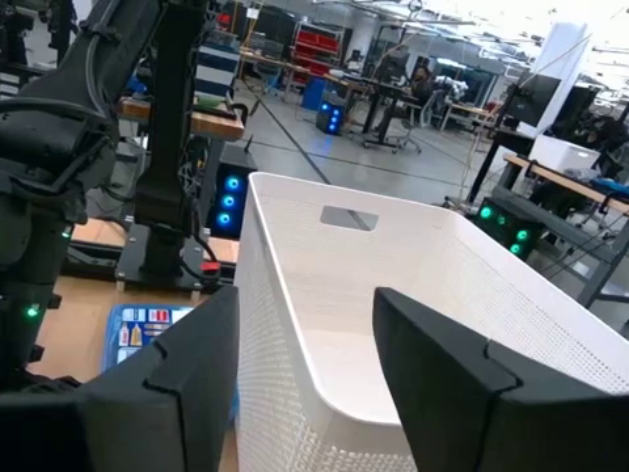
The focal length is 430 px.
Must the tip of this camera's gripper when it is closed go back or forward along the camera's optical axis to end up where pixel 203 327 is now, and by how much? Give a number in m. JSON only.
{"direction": "back", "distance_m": 0.031}

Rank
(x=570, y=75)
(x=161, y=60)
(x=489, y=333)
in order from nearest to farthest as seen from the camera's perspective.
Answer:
(x=161, y=60) → (x=489, y=333) → (x=570, y=75)

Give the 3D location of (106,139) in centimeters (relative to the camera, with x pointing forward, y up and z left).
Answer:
(28.5, 6.8, 14.6)

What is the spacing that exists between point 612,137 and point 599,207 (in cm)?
90.2

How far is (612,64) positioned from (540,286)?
4665mm

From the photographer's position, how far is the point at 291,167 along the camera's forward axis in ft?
12.390

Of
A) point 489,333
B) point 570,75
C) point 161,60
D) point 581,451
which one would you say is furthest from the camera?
point 570,75

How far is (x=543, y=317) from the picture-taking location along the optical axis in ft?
1.435

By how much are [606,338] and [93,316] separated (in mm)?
534

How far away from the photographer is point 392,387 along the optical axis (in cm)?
9.7

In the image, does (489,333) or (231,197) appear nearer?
(489,333)

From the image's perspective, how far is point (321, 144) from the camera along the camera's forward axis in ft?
15.705

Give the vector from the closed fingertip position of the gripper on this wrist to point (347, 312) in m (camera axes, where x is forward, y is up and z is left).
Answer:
(0.495, -0.089, -0.046)

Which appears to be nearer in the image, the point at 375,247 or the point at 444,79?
the point at 375,247

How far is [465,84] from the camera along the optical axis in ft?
18.299

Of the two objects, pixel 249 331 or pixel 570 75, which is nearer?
pixel 249 331

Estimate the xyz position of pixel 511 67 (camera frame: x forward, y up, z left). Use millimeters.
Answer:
(5372, 2038, -2365)

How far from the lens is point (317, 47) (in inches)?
224.34

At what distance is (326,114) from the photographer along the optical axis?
17.791 feet

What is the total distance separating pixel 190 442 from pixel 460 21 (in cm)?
616.2

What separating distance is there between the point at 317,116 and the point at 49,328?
213.06 inches

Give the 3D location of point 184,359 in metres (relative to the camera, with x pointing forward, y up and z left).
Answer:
(0.066, -0.020, 0.021)

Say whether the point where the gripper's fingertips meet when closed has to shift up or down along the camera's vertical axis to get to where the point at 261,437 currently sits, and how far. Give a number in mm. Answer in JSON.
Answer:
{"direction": "down", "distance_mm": 133}

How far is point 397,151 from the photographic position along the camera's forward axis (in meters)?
5.386

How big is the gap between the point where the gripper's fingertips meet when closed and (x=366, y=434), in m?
0.125

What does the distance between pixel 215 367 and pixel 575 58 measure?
4.634 m

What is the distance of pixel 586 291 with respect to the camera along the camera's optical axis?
293.5 centimetres
